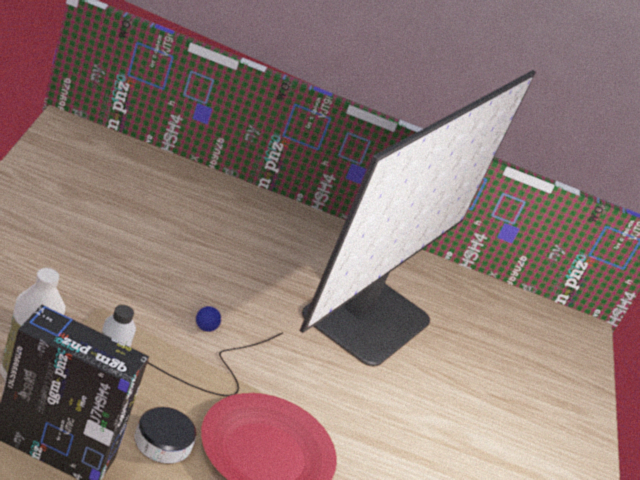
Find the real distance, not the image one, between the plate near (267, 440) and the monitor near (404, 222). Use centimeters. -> 43 cm
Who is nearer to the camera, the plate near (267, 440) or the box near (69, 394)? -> the box
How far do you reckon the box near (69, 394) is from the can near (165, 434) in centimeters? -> 19 cm
